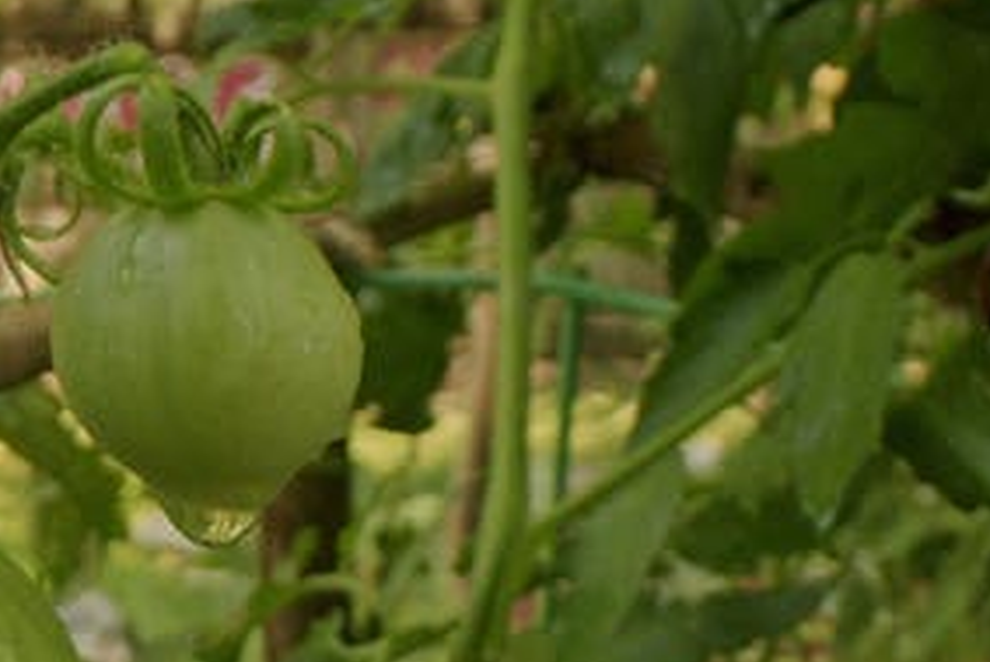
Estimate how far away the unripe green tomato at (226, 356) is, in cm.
41.7
